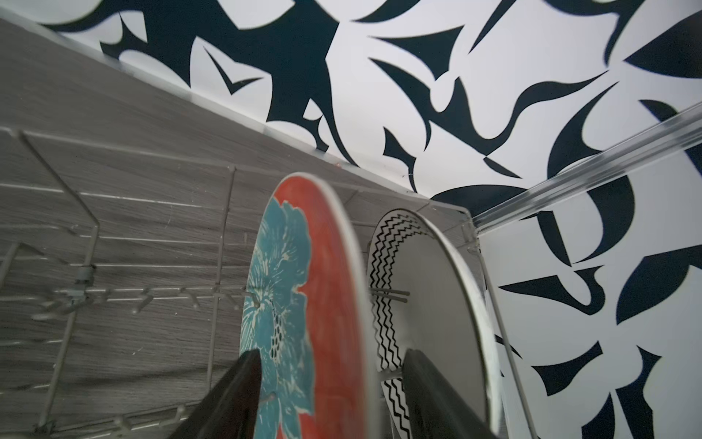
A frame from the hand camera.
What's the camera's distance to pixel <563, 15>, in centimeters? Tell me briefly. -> Its depth is about 27.6 centimetres.
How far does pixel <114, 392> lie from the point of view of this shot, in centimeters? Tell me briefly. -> About 22.4 centimetres from the camera.
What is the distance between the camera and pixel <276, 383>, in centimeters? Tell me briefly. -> Somewhere near 13.3 centimetres.
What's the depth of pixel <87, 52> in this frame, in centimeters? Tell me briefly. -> 34.2 centimetres.
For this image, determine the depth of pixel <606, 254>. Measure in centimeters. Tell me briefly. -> Pixel <606, 254> sits about 39.9 centimetres away.
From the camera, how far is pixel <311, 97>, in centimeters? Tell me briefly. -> Depth: 38.4 centimetres.
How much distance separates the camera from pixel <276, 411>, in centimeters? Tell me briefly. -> I'd say 13.1 centimetres.
